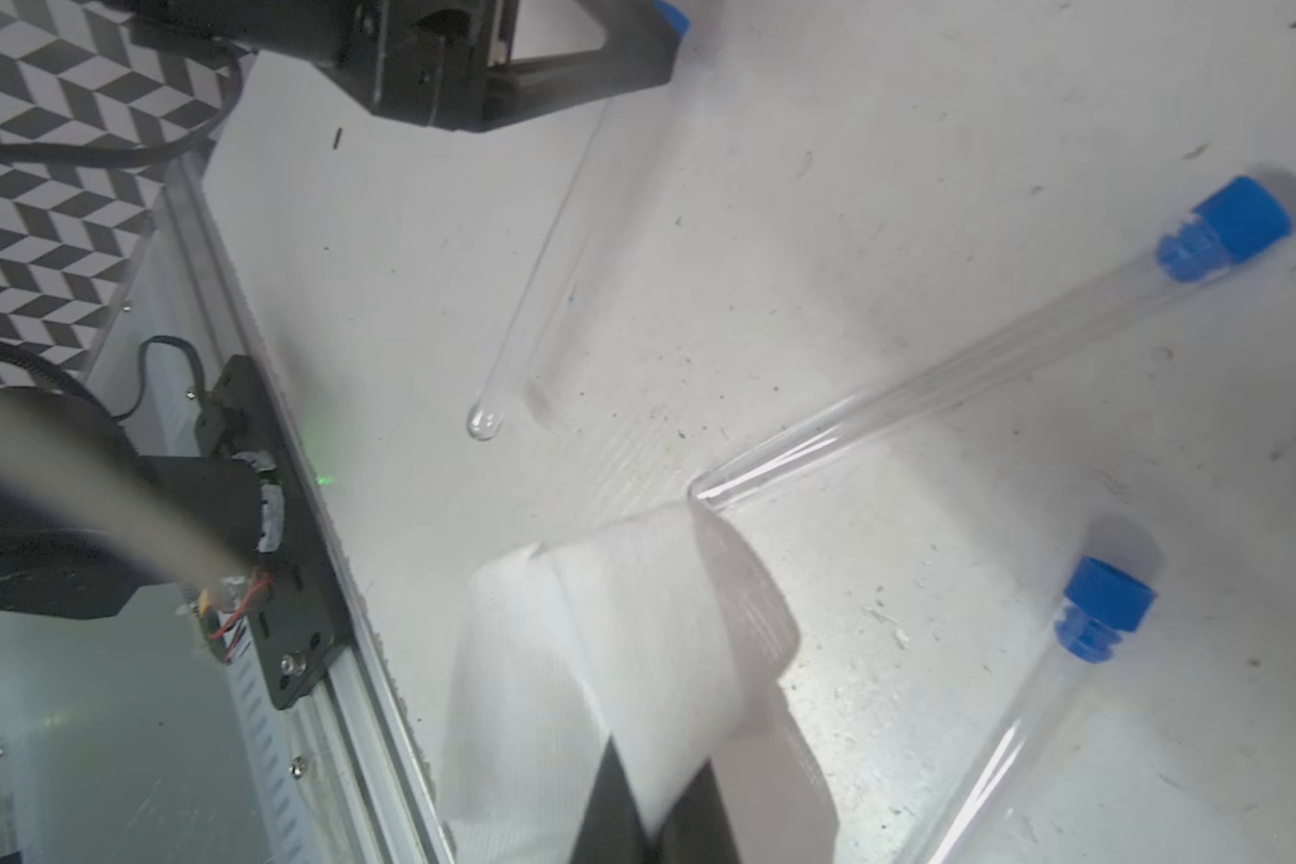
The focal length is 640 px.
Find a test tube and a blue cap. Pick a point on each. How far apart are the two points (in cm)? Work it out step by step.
Test tube: at (1235, 223), depth ≈ 14.6 cm
Blue cap: at (1108, 595), depth ≈ 15.2 cm
Gap in the image plane ≈ 8.5 cm
Depth gap = 15.2 − 14.6 = 0.6 cm
Straight-line distance = √(gap in the image plane² + depth gap²) = √(8.5² + 0.6²) = 8.5 cm
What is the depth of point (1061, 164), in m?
0.173
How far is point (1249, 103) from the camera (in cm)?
15.3
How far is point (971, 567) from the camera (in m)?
0.174
